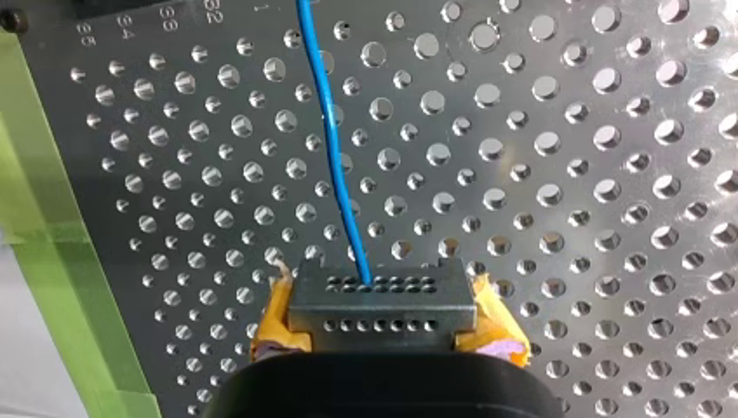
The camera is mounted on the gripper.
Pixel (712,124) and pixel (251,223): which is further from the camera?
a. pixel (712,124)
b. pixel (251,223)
b. pixel (251,223)
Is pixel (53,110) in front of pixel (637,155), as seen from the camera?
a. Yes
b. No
b. No
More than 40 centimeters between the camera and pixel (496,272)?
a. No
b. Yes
a. No
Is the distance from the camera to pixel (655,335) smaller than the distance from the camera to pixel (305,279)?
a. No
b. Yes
a. No
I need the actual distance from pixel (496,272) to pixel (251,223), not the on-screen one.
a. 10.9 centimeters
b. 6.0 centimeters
a. 10.9 centimeters
